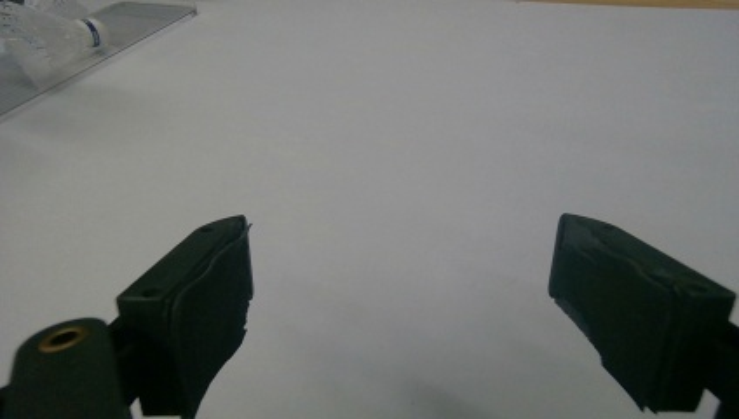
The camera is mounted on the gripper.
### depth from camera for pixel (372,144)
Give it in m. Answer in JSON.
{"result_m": 0.233}

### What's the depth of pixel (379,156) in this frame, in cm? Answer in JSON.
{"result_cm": 22.3}

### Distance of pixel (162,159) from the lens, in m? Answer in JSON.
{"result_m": 0.245}

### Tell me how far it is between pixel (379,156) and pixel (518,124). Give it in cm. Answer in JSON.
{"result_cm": 8.8}

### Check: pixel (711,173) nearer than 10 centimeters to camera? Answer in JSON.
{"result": false}

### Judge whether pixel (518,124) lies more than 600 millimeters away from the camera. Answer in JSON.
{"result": false}

